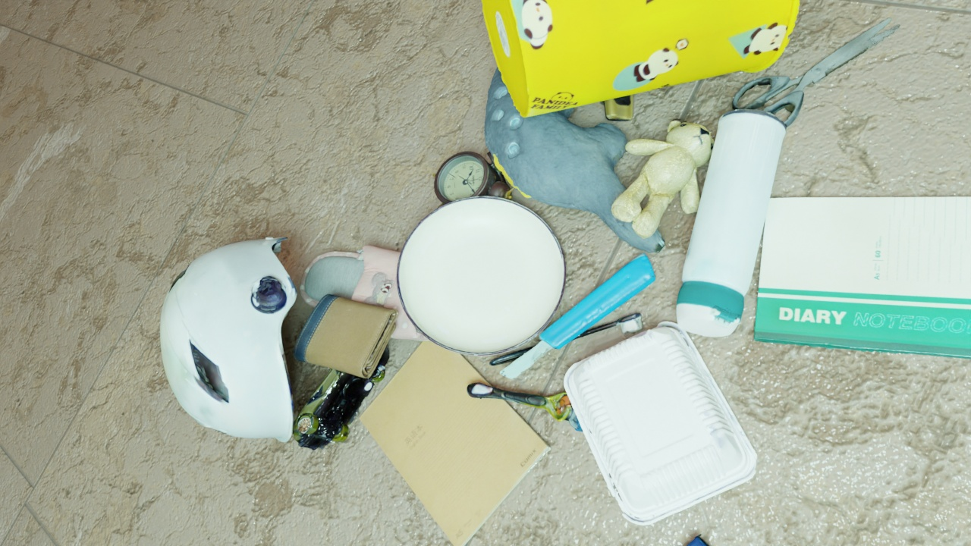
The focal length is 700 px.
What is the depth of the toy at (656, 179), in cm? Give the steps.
Opposite edges: (675, 119), (648, 237)
True size across the line of sight ≈ 12.6 cm
Apparent size = √((675 - 648)² + (237 - 119)²) = 121 px
Depth = focal length × true size / apparent size = 700 × 12.6 / 121 = 72.9 cm
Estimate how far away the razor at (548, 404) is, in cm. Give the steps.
Opposite edges: (467, 385), (578, 420)
True size across the line of sight ≈ 12.5 cm
Apparent size = √((578 - 467)² + (420 - 385)²) = 116 px
Depth = focal length × true size / apparent size = 700 × 12.5 / 116 = 75.4 cm
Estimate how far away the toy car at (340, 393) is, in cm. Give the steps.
Opposite edges: (388, 349), (299, 445)
True size across the line of sight ≈ 15.9 cm
Apparent size = √((388 - 299)² + (445 - 349)²) = 131 px
Depth = focal length × true size / apparent size = 700 × 15.9 / 131 = 85.0 cm
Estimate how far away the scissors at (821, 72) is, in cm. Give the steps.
Opposite edges: (731, 103), (899, 26)
True size across the line of sight ≈ 19.3 cm
Apparent size = √((899 - 731)² + (103 - 26)²) = 185 px
Depth = focal length × true size / apparent size = 700 × 19.3 / 185 = 73.0 cm
